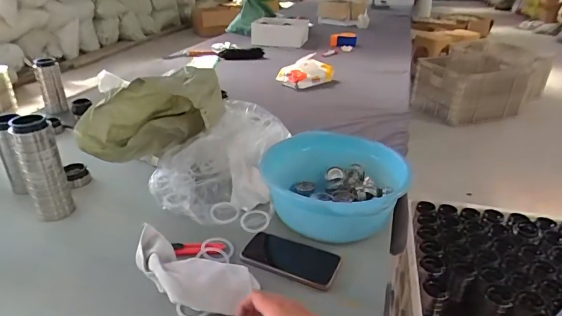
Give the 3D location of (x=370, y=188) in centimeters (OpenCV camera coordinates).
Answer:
(18.6, 6.4, 79.5)

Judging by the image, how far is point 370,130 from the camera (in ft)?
3.810

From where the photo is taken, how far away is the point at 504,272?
1.056 m

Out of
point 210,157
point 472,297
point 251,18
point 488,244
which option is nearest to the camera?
point 210,157

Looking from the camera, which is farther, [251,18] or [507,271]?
[251,18]

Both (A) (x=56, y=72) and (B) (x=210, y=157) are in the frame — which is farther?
(A) (x=56, y=72)

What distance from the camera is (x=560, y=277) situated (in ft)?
3.451

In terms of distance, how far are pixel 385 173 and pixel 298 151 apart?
0.654 ft

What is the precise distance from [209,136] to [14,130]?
35.0cm

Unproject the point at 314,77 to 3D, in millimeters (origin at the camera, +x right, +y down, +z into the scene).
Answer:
(134, -317, 1511)

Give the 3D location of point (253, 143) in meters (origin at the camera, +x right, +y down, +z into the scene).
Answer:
(-0.060, -0.030, 0.817)

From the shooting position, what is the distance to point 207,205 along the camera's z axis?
787mm

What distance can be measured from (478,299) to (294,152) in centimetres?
65.5

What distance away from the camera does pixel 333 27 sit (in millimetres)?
2617

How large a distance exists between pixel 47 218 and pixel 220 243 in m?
0.373

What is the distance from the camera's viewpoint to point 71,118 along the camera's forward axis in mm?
1300

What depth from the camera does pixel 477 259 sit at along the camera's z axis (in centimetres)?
109.3

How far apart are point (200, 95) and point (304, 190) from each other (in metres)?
0.307

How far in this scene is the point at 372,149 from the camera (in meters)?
0.835

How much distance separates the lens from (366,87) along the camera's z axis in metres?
1.634

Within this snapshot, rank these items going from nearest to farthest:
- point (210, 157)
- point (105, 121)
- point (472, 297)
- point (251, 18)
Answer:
point (105, 121), point (210, 157), point (472, 297), point (251, 18)

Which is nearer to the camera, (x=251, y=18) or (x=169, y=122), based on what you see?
(x=169, y=122)

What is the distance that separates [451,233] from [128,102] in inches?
39.33
